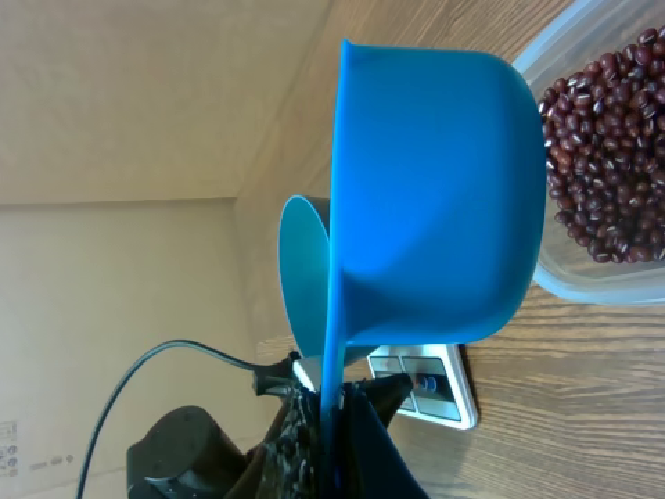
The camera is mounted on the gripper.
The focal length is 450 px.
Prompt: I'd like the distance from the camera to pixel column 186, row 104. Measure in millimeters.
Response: About 697mm from the camera.

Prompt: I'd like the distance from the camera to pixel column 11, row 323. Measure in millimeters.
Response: About 951mm from the camera.

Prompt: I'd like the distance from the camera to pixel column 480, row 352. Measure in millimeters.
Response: About 355mm from the camera.

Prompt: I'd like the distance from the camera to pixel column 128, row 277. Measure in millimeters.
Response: About 1059mm from the camera.

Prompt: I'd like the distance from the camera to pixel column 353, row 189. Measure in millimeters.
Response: About 87mm from the camera.

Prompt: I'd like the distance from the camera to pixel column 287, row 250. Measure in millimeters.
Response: About 480mm from the camera.

